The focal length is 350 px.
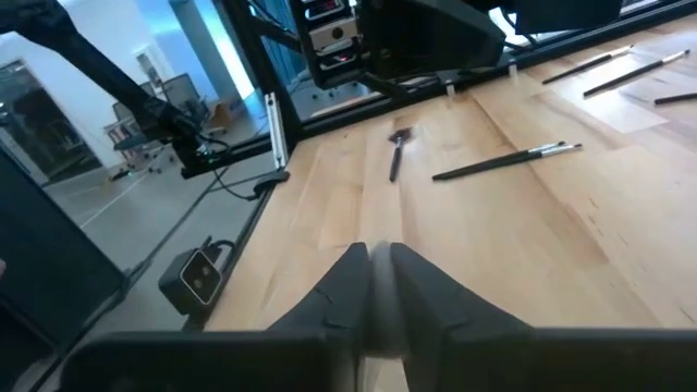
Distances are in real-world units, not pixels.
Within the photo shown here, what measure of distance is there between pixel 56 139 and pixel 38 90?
60.2 cm

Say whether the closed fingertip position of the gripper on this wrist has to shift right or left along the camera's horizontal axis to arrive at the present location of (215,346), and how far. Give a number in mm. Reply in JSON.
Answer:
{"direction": "left", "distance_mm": 23}

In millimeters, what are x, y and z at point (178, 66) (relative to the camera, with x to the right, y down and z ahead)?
(-2255, -1773, 4736)

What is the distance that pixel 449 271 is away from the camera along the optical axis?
0.918 ft

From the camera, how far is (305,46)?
0.631 feet

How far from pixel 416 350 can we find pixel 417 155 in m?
0.412

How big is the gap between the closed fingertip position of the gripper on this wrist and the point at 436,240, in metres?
0.220

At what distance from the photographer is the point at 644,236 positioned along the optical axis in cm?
24.3

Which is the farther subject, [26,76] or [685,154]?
[26,76]

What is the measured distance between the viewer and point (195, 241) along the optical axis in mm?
2425

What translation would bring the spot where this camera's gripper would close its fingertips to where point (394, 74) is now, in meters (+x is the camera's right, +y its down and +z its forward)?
(0.017, -0.087, 0.085)

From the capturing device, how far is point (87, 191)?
16.116 ft

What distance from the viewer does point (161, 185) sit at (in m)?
3.964

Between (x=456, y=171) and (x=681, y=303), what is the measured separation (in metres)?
0.226

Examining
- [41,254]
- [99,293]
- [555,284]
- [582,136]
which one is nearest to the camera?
[555,284]

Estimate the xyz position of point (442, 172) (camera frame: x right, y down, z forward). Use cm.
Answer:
(11.3, -3.0, 41.2)

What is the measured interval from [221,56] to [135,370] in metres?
5.591

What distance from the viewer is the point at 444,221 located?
335 mm

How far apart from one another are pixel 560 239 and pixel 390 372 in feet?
0.534

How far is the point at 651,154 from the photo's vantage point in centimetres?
31.0

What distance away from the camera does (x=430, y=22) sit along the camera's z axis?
0.154m

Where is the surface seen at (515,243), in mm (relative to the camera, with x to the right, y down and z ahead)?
(136, 36, 280)

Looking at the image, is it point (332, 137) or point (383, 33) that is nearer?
point (383, 33)

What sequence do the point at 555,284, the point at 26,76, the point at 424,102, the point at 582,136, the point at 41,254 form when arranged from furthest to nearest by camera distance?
the point at 26,76 → the point at 41,254 → the point at 424,102 → the point at 582,136 → the point at 555,284

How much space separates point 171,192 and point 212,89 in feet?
6.804

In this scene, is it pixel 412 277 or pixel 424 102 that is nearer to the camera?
pixel 412 277

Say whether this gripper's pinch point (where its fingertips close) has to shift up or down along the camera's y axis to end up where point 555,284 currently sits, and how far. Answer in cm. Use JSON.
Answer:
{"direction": "down", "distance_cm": 3.9}
